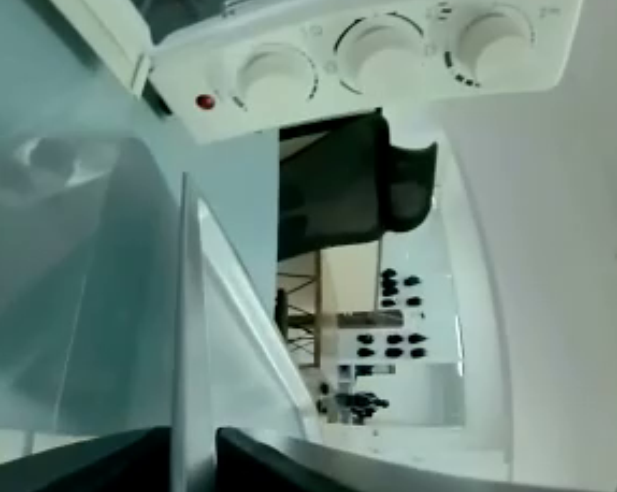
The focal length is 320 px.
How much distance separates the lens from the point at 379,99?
20.5 cm

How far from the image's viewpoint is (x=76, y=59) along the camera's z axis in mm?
138

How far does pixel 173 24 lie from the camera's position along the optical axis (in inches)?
6.45

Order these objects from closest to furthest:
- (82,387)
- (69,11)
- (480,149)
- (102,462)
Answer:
(102,462)
(69,11)
(82,387)
(480,149)

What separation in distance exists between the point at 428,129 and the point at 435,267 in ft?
6.608

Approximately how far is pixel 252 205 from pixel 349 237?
2.678 feet

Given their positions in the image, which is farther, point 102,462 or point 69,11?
point 69,11

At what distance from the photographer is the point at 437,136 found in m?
4.176

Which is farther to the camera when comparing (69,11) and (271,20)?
(271,20)

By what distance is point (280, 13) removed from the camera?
153mm

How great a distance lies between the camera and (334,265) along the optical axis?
181.8cm

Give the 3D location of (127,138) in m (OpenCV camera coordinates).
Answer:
(-0.112, -0.074, 0.185)

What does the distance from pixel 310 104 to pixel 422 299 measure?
516.1 centimetres

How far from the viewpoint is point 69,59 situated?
133mm

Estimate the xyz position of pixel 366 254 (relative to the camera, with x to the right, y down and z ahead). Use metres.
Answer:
(0.296, 0.042, 1.735)

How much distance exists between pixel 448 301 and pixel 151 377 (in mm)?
5232

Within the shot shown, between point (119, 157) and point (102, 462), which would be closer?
point (102, 462)

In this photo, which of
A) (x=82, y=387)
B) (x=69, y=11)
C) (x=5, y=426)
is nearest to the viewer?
(x=5, y=426)

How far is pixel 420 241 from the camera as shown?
17.674ft

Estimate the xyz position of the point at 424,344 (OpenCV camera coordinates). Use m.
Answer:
(1.700, 1.363, 4.725)

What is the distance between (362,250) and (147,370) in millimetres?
1553

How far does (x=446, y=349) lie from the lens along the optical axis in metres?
4.640

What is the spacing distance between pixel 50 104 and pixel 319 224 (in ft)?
3.388
